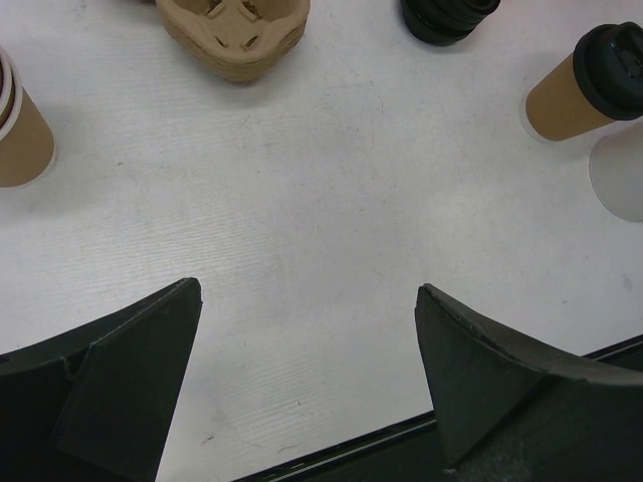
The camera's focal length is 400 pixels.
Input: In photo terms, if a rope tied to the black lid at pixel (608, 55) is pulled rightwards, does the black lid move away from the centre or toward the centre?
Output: away from the centre
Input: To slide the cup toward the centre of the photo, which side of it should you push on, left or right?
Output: right
